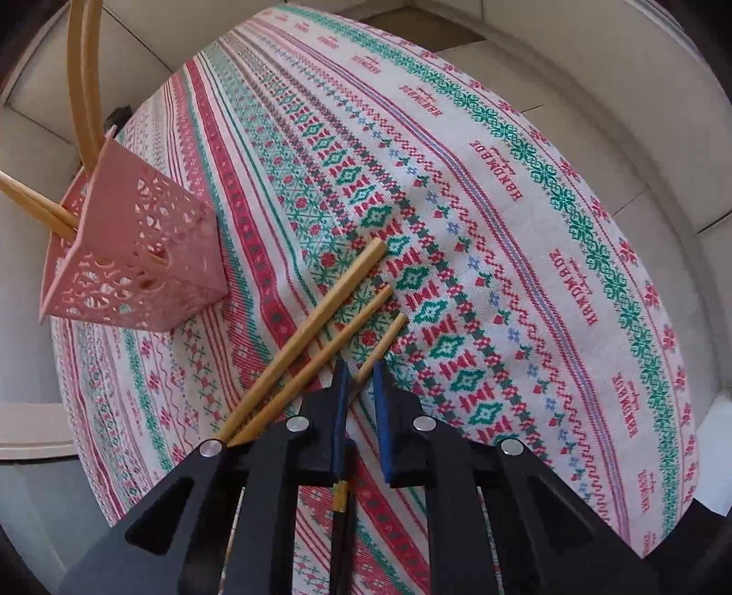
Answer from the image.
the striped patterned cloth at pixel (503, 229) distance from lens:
12.0 centimeters
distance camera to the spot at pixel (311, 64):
18.0 centimeters
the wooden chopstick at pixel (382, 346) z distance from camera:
12.6 centimeters
